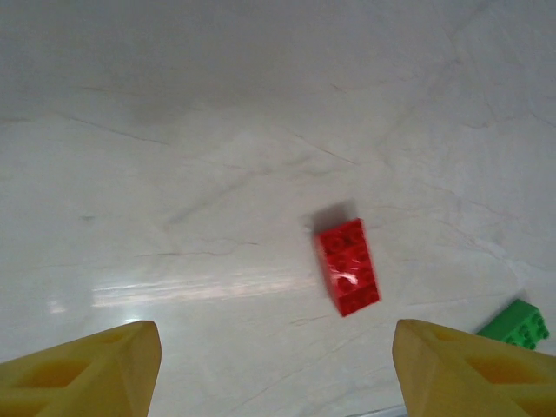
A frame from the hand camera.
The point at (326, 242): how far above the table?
It's 1.9 cm up.
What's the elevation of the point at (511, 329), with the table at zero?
Its height is 1.7 cm.
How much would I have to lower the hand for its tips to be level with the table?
The drop is 13.1 cm.
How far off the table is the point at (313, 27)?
It's 0.0 cm up.
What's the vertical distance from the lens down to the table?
The camera is at 21.1 cm.
